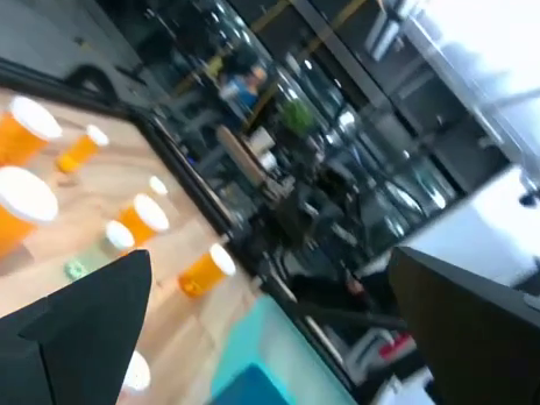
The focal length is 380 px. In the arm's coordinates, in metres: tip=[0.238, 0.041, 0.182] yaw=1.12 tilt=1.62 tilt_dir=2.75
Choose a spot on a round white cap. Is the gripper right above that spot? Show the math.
Round white cap: at (25, 196)
Going straight down, the gripper lands: below the picture
Error right in the picture ≈ -0.079 m
Error up in the picture ≈ 0.136 m
Picture right, in the arm's axes = (cos(yaw), sin(yaw)) = (cos(1.12), sin(1.12)) = (0.436, 0.900)
Picture up, in the arm's axes = (-sin(yaw), cos(yaw)) = (-0.900, 0.436)
Move = error right × picture right + error up × picture up = -0.079 × (0.436, 0.900) + 0.136 × (-0.900, 0.436) = (-0.157, -0.012) m
Target = tip + move = (0.238, 0.041) + (-0.157, -0.012) = (0.081, 0.029) m
Distance to move = √((-0.157)² + (-0.012)²) = 0.157 m
Lined up (within 0.02 m)? 0.157 ≥ 0.02, so no
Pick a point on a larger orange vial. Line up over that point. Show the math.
Larger orange vial: at (27, 127)
Going straight down, the gripper lands: below the picture
Error right in the picture ≈ -0.132 m
Error up in the picture ≈ 0.220 m
Picture right, in the arm's axes = (cos(yaw), sin(yaw)) = (cos(1.12), sin(1.12)) = (0.436, 0.900)
Picture up, in the arm's axes = (-sin(yaw), cos(yaw)) = (-0.900, 0.436)
Move = error right × picture right + error up × picture up = -0.132 × (0.436, 0.900) + 0.220 × (-0.900, 0.436) = (-0.256, -0.023) m
Target = tip + move = (0.238, 0.041) + (-0.256, -0.023) = (-0.018, 0.018) m
Distance to move = √((-0.256)² + (-0.023)²) = 0.257 m
Lined up already (within 0.02 m)? 0.257 ≥ 0.02, so no
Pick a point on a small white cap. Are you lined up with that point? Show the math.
Small white cap: at (151, 213)
Going straight down, the gripper lands: below the picture
Error right in the picture ≈ -0.004 m
Error up in the picture ≈ 0.275 m
Picture right, in the arm's axes = (cos(yaw), sin(yaw)) = (cos(1.12), sin(1.12)) = (0.436, 0.900)
Picture up, in the arm's axes = (-sin(yaw), cos(yaw)) = (-0.900, 0.436)
Move = error right × picture right + error up × picture up = -0.004 × (0.436, 0.900) + 0.275 × (-0.900, 0.436) = (-0.249, 0.116) m
Target = tip + move = (0.238, 0.041) + (-0.249, 0.116) = (-0.011, 0.157) m
Distance to move = √((-0.249)² + 0.116²) = 0.275 m
Lined up (within 0.02 m)? 0.275 ≥ 0.02, so no
